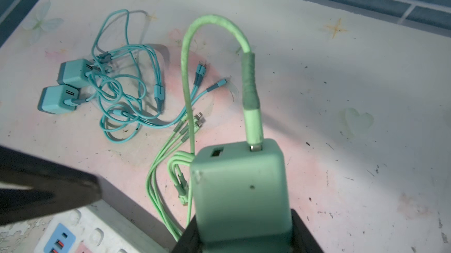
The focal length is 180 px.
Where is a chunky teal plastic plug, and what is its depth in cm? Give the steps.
Position in the image: (56, 97)
Edges: (55, 114), (60, 85)
Size in the image = √((60 - 55)² + (114 - 85)²) = 29 px
Physical size ≈ 4.6 cm
Depth = focal length × physical size / size in the image = 180 × 4.6 / 29 = 28.6 cm
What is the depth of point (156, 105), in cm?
28.4
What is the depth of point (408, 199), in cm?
19.5
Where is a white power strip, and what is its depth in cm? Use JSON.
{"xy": [96, 239], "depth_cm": 20.9}
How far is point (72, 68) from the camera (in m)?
0.300
